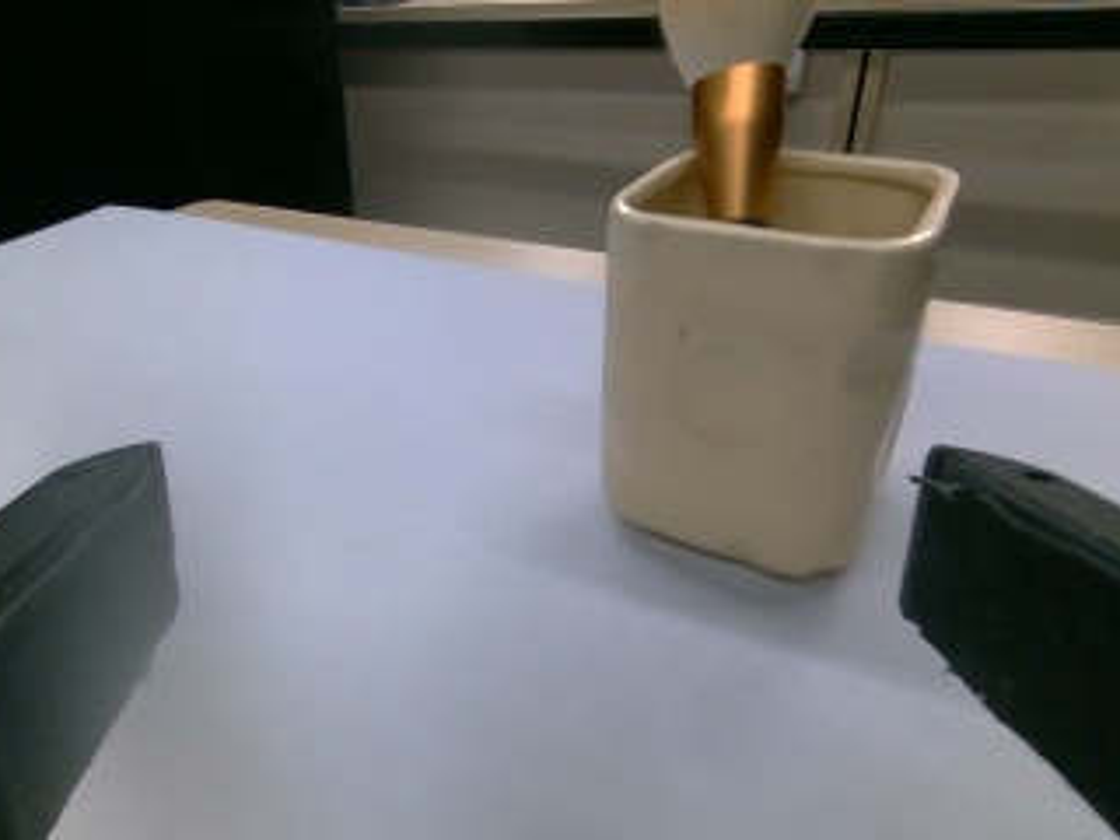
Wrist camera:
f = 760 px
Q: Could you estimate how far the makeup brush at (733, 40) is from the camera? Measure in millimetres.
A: Close to 221 millimetres.
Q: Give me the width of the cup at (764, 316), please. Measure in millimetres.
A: roughly 78 millimetres
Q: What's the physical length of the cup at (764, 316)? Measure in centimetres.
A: Maybe 12.9 centimetres.
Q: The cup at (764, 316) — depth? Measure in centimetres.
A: Somewhere near 19.0 centimetres.
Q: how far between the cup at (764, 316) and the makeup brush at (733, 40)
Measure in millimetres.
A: Approximately 91 millimetres.
